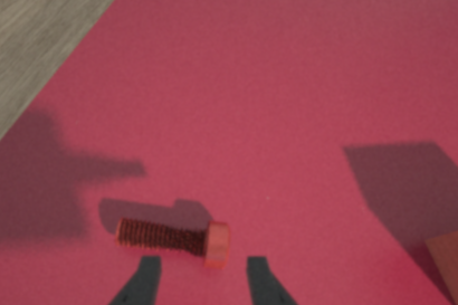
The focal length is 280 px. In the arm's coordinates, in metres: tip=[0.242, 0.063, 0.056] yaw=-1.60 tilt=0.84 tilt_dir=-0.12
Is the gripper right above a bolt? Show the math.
Bolt: pixel (178, 239)
Spot straight below the gripper: (191, 282)
Offset right in the image ~ -0.009 m
Offset up in the image ~ 0.019 m
Image right, in the arm's axes = (cos(yaw), sin(yaw)) = (cos(-1.60), sin(-1.60)) = (-0.029, -1.000)
Image up, in the arm's axes = (-sin(yaw), cos(yaw)) = (1.000, -0.029)
Move = offset right * image right + offset up * image up = -0.009 * (-0.029, -1.000) + 0.019 * (1.000, -0.029) = (0.019, 0.008) m
Target = tip + move = (0.242, 0.063) + (0.019, 0.008) = (0.261, 0.071) m
Length of the move = sqrt(0.019**2 + 0.008**2) = 0.021 m
Lined up (within 0.02 m)? 0.021 >= 0.02, so no
